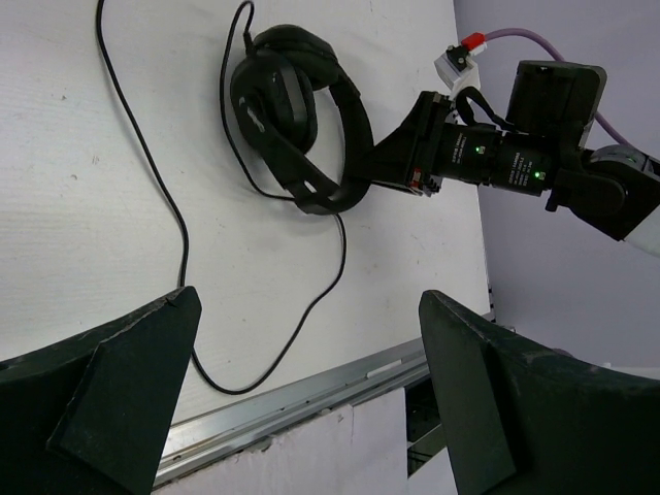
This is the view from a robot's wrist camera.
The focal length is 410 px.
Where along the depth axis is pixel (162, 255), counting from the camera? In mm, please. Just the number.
319
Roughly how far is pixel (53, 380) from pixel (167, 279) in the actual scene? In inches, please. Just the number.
10.2
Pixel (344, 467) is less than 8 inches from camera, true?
Nope
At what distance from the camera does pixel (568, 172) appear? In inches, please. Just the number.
13.6
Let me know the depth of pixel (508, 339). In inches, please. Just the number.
3.6
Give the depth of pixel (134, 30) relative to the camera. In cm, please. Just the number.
32.0
